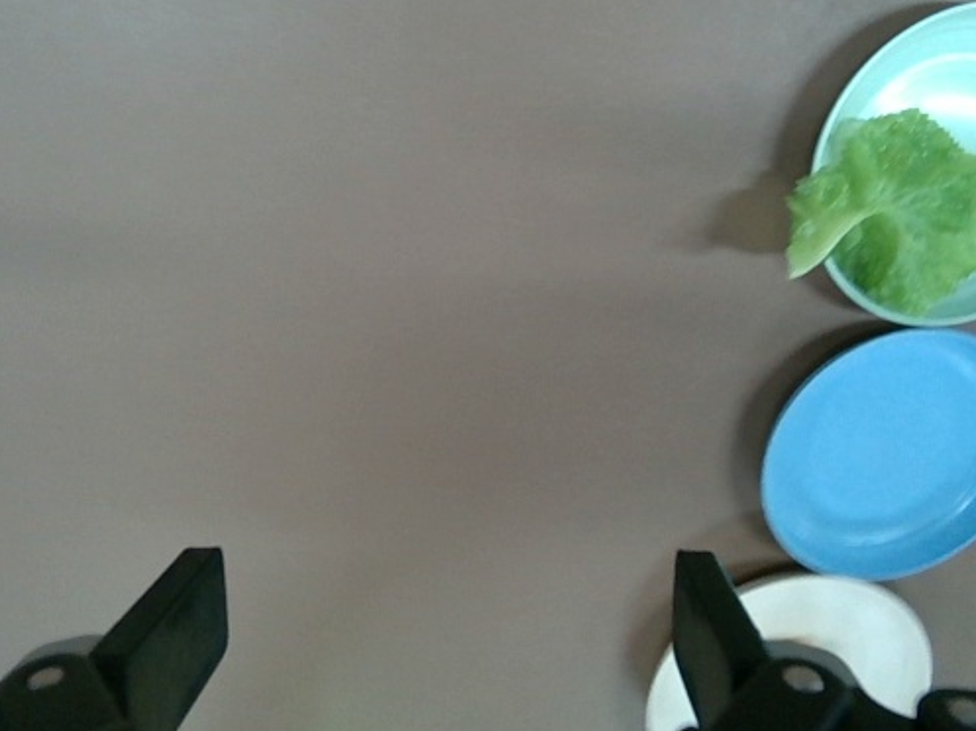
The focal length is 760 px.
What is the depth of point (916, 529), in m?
0.565
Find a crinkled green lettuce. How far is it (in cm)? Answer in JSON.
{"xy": [898, 207], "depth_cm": 46.6}
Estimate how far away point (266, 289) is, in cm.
47.5
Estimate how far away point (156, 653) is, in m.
0.120
